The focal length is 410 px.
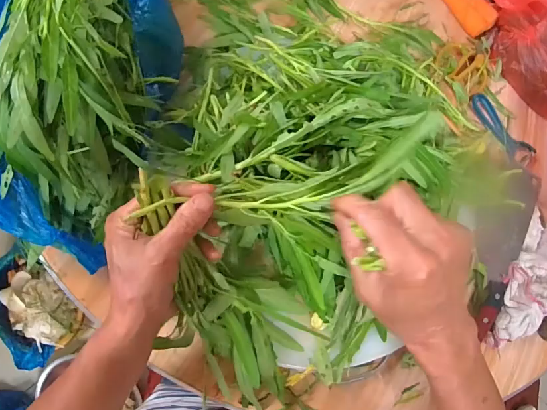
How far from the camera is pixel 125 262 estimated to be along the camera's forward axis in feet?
1.008

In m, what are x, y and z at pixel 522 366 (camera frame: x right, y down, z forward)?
(0.367, 0.248, 0.487)

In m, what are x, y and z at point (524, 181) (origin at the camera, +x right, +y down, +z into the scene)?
(0.371, -0.020, 0.520)

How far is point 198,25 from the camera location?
573 millimetres

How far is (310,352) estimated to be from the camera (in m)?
0.419

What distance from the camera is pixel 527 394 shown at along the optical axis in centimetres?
79.6

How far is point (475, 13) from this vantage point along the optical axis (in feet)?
2.068

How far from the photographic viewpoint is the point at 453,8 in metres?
0.642

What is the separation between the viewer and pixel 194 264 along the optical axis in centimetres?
33.9

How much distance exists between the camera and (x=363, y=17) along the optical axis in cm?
61.6

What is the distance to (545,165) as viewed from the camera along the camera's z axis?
587mm

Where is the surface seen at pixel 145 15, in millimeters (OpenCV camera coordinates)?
(-144, -214, 411)
